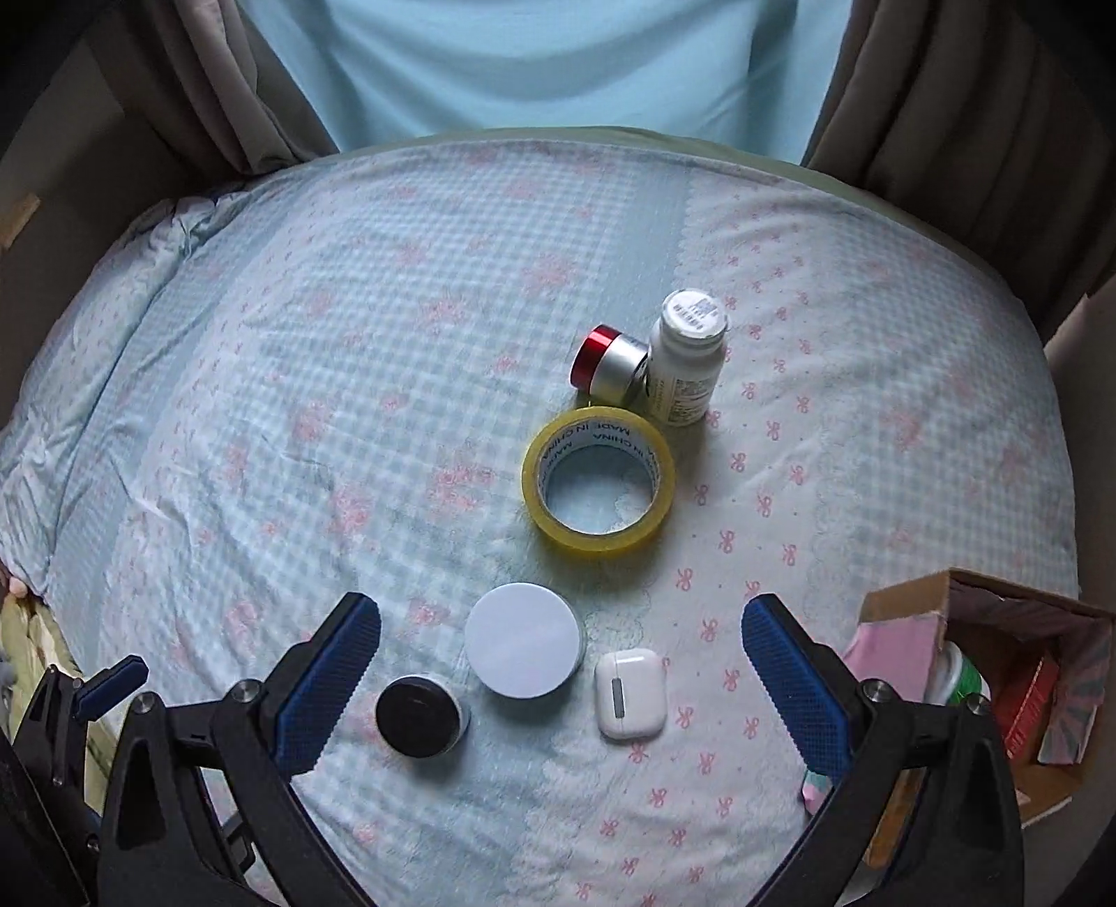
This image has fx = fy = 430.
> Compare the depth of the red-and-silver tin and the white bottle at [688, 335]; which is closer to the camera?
The closer one is the white bottle.
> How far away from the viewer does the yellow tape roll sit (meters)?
Around 0.289 metres.
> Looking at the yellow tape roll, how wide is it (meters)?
About 0.096 metres, judging by the image.
